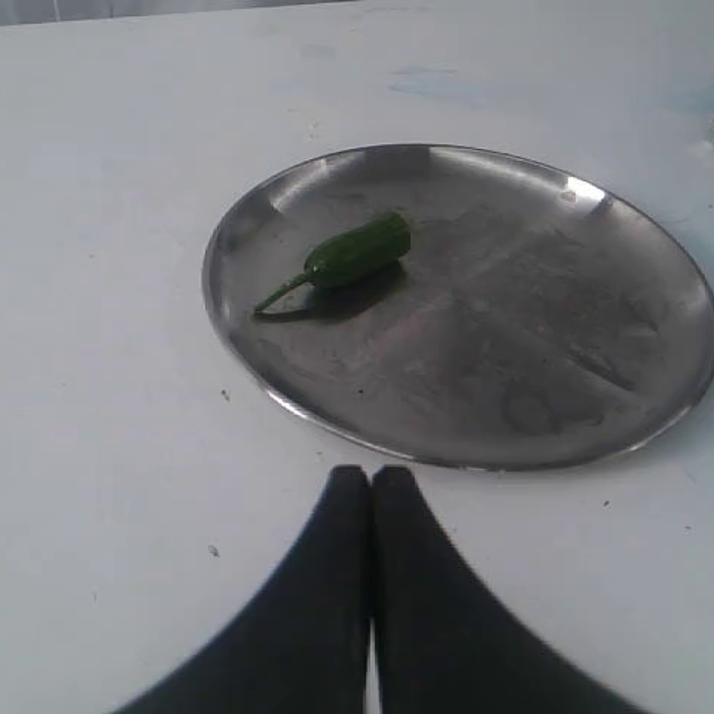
> left or right for the plate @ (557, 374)
Right
> How far from the tips of my gripper is the vegetable (mm)?
255 millimeters
